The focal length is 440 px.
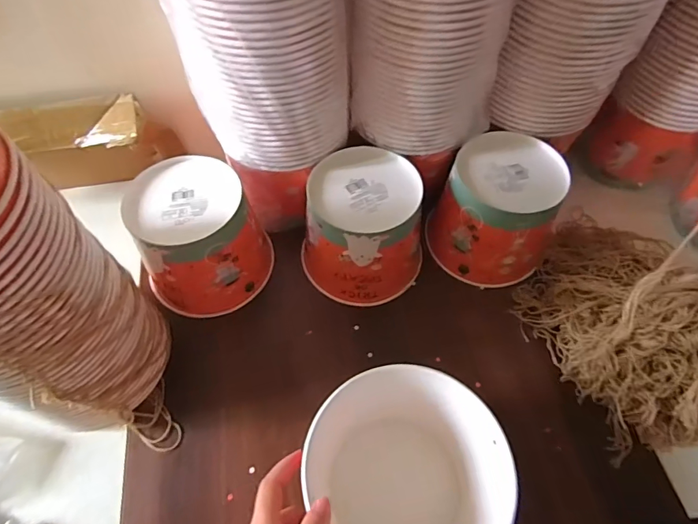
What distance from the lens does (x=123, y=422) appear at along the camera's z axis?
0.48 metres

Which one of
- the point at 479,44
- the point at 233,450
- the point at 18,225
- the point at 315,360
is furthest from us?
the point at 315,360

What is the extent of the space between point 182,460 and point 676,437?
53.4 cm

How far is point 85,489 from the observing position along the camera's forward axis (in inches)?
18.01

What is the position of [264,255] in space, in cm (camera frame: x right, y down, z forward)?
(-11.1, -0.8, 57.7)

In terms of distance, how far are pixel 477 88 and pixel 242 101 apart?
0.820ft

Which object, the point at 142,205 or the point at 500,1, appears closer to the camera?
the point at 500,1

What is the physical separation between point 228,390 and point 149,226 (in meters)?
0.20

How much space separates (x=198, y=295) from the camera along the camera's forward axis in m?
0.53

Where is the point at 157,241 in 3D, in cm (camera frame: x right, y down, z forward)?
(-20.3, -2.2, 46.7)

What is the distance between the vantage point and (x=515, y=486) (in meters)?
0.34

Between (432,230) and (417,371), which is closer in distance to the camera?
(417,371)

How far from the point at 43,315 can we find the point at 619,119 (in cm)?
69.8

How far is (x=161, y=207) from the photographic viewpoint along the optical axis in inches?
19.60

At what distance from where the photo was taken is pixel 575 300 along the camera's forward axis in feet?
1.77

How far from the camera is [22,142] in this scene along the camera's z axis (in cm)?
53.4

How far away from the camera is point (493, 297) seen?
0.58 meters

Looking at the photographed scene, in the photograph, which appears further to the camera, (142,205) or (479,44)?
(142,205)

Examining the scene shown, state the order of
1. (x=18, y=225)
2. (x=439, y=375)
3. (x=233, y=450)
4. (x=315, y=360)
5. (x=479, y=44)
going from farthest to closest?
(x=315, y=360)
(x=233, y=450)
(x=479, y=44)
(x=439, y=375)
(x=18, y=225)

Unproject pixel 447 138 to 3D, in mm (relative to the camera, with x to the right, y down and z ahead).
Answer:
(118, -147, 524)

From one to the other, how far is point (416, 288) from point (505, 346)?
0.13 metres

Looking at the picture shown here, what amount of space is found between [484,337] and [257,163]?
34.9cm

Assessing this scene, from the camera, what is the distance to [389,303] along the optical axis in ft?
1.89
